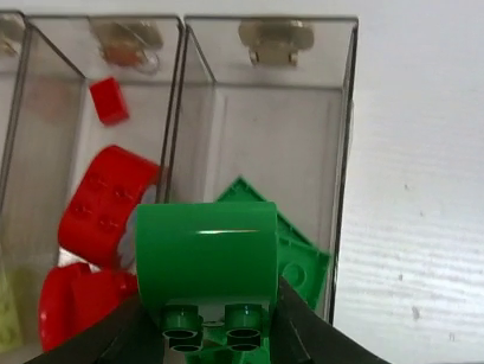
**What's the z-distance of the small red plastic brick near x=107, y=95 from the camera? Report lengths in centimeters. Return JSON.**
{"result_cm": 27.1}

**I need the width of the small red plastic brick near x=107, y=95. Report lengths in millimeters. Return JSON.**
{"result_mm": 18}

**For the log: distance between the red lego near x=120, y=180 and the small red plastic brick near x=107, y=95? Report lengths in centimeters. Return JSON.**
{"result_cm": 6.8}

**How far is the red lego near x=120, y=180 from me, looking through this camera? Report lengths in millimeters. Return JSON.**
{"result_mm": 232}

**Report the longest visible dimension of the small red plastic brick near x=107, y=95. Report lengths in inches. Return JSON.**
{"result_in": 1.0}

